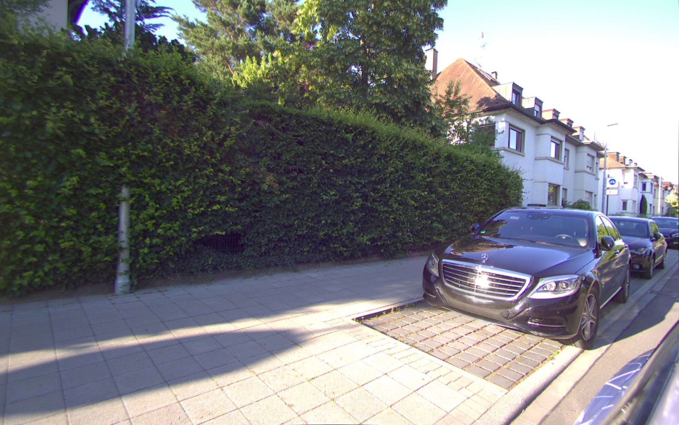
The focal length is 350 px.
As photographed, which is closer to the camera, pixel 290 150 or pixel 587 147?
pixel 290 150

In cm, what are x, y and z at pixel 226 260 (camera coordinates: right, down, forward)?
(-179, 82, 578)

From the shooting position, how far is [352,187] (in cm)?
714

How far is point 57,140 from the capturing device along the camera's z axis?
4.07 meters

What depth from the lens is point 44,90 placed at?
394 cm

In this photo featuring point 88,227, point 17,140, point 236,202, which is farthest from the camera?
point 236,202

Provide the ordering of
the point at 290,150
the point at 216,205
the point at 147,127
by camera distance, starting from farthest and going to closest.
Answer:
1. the point at 290,150
2. the point at 216,205
3. the point at 147,127

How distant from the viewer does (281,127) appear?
20.4 feet

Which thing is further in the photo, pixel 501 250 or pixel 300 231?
pixel 300 231

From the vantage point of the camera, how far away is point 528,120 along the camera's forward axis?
2179cm

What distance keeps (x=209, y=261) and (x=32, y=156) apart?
99.2 inches

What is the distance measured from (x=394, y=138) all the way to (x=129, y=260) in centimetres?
560

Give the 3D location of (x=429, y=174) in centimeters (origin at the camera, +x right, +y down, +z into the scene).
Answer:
(243, -83, 901)

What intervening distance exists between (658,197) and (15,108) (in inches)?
3300

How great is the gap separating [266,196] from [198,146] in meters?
1.39

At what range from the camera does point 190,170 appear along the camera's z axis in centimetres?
515

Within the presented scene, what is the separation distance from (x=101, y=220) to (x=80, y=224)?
1.04 ft

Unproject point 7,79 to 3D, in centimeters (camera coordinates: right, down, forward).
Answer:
(-348, -132, 372)

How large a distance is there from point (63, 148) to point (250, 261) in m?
3.01

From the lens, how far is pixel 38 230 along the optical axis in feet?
13.4

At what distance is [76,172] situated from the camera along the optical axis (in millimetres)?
4250

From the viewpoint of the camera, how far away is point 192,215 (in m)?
5.21

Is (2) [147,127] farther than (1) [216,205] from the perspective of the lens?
No
